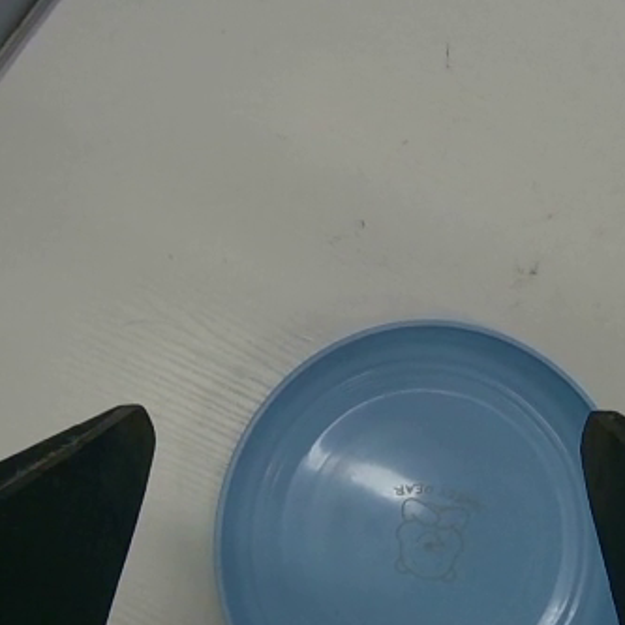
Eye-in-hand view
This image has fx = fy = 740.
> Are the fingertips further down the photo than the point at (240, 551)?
No.
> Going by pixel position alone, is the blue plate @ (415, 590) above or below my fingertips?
Below.
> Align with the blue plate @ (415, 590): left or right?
Right.
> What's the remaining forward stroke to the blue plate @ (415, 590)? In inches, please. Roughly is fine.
Approx. 2 in.
